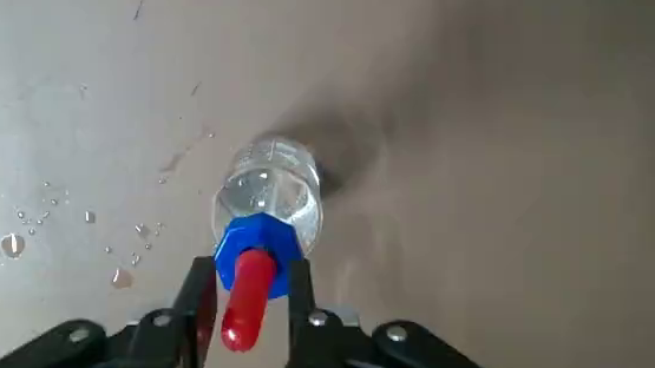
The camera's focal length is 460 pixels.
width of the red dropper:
0.012 metres
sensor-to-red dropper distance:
0.166 metres
